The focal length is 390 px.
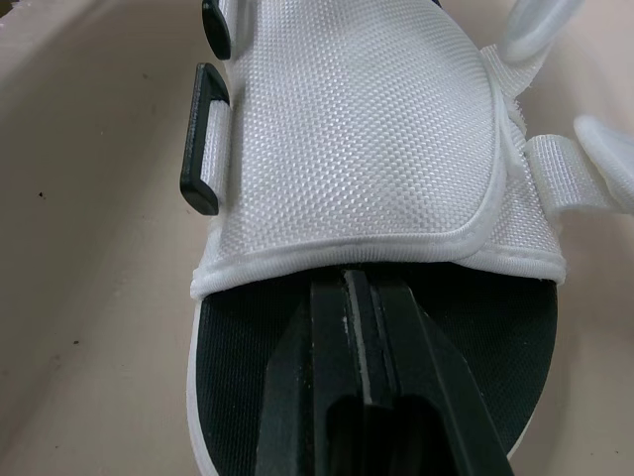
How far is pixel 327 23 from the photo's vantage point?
103 mm

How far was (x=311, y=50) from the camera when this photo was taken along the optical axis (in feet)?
0.336

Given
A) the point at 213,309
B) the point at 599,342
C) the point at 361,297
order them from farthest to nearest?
the point at 599,342, the point at 213,309, the point at 361,297

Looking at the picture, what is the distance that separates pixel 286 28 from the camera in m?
0.105

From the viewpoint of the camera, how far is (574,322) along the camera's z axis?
118 mm

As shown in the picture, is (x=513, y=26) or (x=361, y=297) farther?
(x=513, y=26)

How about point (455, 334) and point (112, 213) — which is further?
point (112, 213)

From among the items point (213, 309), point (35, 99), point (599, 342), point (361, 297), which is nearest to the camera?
point (361, 297)

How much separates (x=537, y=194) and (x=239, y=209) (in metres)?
0.080

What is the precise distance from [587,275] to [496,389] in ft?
0.214

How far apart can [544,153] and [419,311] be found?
7.2 cm

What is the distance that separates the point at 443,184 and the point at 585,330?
0.232 ft

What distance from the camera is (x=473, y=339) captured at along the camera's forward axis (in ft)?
0.301

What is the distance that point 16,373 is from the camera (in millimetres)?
96

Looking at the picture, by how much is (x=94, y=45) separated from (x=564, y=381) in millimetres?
229

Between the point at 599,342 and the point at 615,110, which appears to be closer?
the point at 599,342

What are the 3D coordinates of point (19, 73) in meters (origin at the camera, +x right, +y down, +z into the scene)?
(-0.128, -0.072, 0.164)

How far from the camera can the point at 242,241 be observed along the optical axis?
88 millimetres

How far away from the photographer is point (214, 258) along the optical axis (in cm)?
9.0

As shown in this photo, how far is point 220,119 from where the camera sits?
98 mm

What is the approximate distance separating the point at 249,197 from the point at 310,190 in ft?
0.050

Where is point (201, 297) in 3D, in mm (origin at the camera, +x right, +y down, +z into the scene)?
(-29, 14, 97)

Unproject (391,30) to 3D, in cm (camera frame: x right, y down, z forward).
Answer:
(2.1, -5.9, 10.7)
